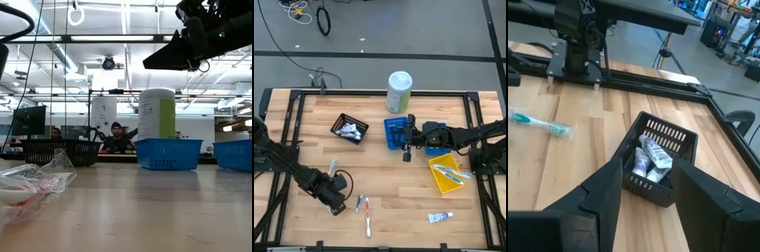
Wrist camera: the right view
**Question:** How far forward of the tool tip is the toothbrush at (522, 119), along the tool axis in inches? Number only.
**Answer:** 10.9

**Question:** Am I to the right of the toothbrush at (522, 119), meaning I should slide left?
**Answer:** yes

